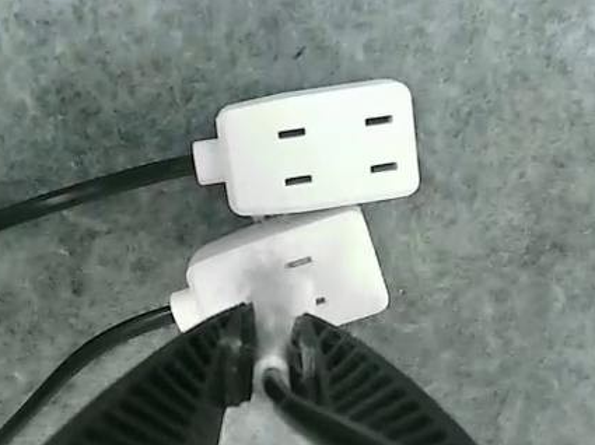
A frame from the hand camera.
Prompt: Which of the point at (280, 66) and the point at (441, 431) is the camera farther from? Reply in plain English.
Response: Looks like the point at (280, 66).

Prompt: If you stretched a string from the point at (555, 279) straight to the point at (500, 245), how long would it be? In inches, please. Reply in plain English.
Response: Around 0.9 inches, point to point.

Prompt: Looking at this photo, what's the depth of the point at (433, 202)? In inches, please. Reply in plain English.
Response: About 7.1 inches from the camera.

